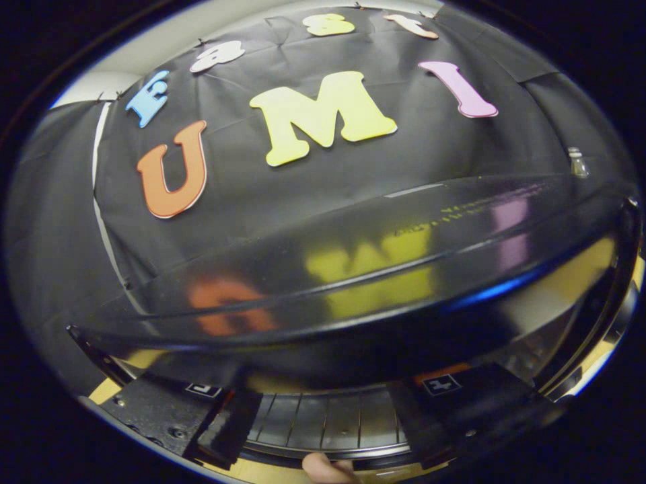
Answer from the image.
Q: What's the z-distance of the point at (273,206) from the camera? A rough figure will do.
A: 52 cm
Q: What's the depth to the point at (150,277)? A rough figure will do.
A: 57 cm
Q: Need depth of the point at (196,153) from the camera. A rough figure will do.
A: 51 cm
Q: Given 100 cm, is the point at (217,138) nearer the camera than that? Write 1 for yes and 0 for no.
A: 1
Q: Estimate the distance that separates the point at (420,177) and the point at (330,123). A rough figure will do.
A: 28 cm
